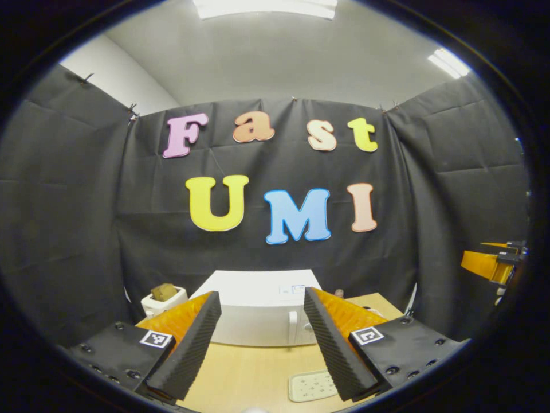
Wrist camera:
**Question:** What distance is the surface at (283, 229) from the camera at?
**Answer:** 96.6 cm

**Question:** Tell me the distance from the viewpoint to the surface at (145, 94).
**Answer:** 132.9 cm

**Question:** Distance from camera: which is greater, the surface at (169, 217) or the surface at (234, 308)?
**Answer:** The surface at (169, 217)

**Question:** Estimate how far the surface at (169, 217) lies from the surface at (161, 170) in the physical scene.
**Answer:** 33.3 cm

